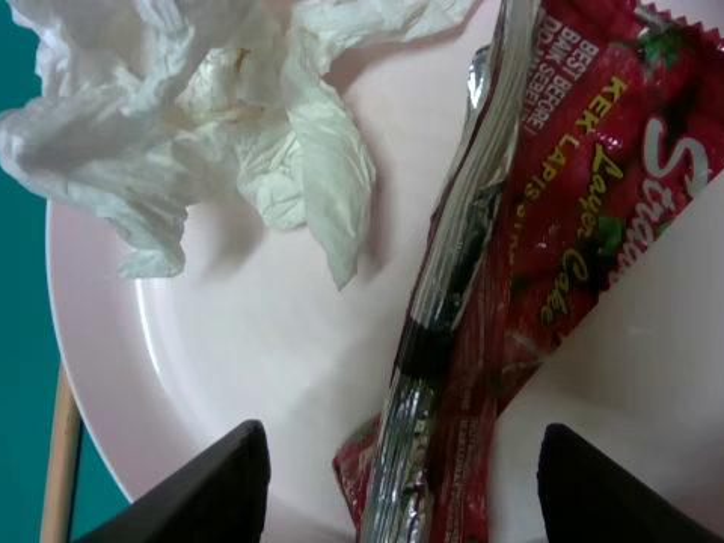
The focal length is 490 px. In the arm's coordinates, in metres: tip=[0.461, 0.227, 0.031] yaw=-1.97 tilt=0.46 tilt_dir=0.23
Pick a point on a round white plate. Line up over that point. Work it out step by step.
Round white plate: at (715, 376)
Spot straight below the gripper: (431, 405)
Offset right in the picture ≈ 0.060 m
Offset up in the picture ≈ 0.014 m
Picture right, in the arm's axes = (cos(yaw), sin(yaw)) = (cos(-1.97), sin(-1.97)) = (-0.389, -0.921)
Picture up, in the arm's axes = (-sin(yaw), cos(yaw)) = (0.921, -0.389)
Move = offset right * picture right + offset up * picture up = 0.060 * (-0.389, -0.921) + 0.014 * (0.921, -0.389) = (-0.010, -0.061) m
New position = tip + move = (0.461, 0.227) + (-0.010, -0.061) = (0.451, 0.166) m
Distance to move = sqrt((-0.010)^2 + (-0.061)^2) = 0.062 m
Lined up already (within 0.02 m)? 0.062 >= 0.02, so no
